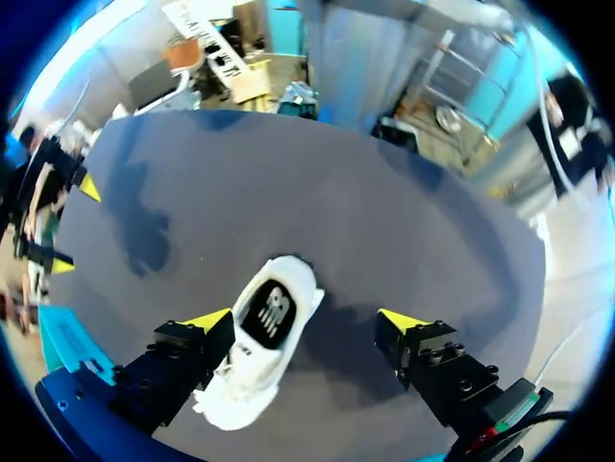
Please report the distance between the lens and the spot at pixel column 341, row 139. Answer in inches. Approx. 13.7 inches
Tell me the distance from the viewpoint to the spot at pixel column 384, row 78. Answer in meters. Approx. 0.450 meters
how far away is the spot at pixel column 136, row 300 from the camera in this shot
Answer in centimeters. Approx. 26.9 centimeters
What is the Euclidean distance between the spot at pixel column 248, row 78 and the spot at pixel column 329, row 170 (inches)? Approx. 73.7 inches
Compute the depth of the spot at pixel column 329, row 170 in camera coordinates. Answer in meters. Approx. 0.330 meters
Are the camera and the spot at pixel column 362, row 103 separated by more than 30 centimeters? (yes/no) Yes
